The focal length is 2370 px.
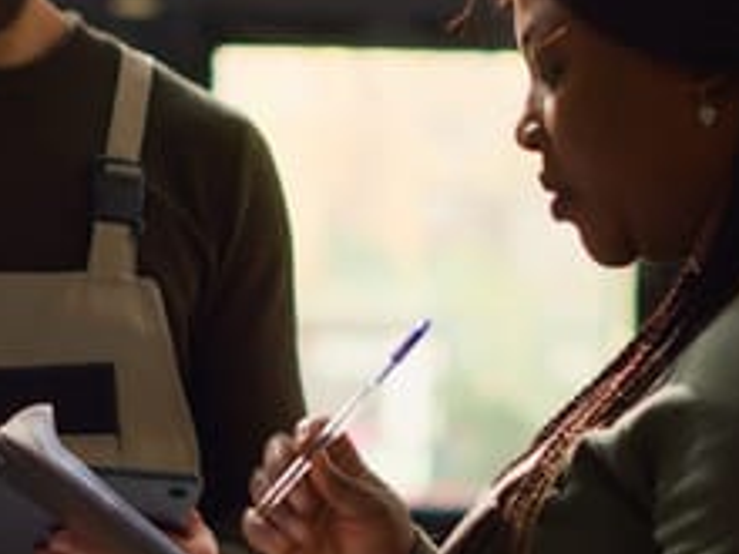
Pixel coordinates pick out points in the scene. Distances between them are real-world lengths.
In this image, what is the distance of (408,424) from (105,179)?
7.72 feet

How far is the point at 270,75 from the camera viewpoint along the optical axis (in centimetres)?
414

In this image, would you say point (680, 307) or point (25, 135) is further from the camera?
point (25, 135)

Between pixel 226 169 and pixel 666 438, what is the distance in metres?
0.81

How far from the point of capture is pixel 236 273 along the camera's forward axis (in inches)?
73.7

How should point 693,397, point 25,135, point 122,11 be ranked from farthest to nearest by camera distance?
point 122,11 → point 25,135 → point 693,397

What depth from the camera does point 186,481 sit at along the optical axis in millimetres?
1509

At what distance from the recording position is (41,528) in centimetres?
156

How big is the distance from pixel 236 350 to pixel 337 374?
2.23 metres

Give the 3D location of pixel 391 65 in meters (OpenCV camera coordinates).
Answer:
(0.04, -0.37, 4.13)

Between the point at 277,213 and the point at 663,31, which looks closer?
the point at 663,31

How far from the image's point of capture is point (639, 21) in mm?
1185

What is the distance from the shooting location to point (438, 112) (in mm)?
4137

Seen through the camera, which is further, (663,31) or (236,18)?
(236,18)

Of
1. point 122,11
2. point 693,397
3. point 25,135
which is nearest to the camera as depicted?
point 693,397

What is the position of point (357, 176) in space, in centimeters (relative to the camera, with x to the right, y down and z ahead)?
(-2, -17, 411)

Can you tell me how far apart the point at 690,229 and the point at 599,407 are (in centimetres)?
12

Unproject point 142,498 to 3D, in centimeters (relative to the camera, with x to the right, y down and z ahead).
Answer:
(-15, 14, 152)

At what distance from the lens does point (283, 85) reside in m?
4.14

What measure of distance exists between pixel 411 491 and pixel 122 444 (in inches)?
92.4

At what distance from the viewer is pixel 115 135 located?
1811 millimetres

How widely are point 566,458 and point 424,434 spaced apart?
291cm

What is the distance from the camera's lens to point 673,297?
50.6 inches
